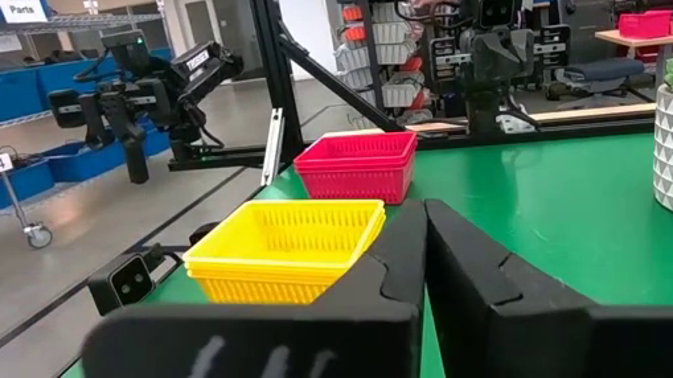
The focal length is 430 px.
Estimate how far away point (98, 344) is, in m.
0.035
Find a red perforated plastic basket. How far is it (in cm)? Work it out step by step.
Pixel: (644, 27)
Edge pixels: (619, 24), (669, 24)
Span in the image = 669 - 619 = 50 px
Physical span ≈ 24.5 cm
Depth = focal length · physical span / span in the image = 430 · 24.5 / 50 = 210.7 cm
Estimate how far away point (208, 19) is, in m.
4.964
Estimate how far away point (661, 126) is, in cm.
43.7
